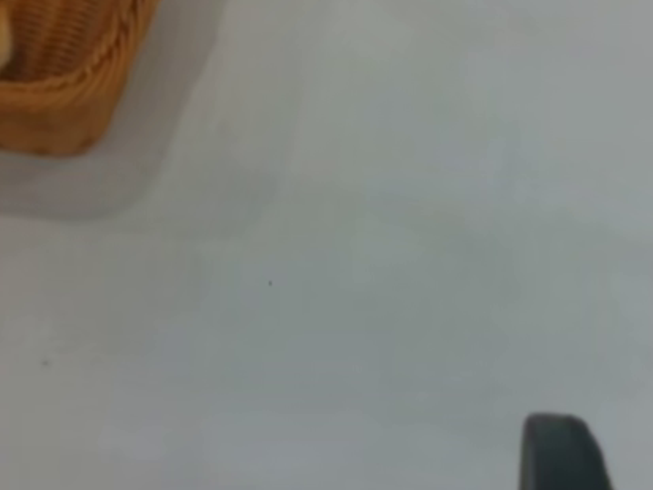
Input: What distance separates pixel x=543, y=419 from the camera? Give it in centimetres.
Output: It's about 44.9 cm away.
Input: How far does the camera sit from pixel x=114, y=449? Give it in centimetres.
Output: Roughly 42.9 cm.
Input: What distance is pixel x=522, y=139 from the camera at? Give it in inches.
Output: It's about 21.0 in away.
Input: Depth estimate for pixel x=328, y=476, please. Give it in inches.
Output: 16.9 in, roughly.
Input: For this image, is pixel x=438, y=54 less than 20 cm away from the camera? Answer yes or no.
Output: no
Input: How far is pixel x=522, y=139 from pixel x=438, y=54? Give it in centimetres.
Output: approx 7.3 cm
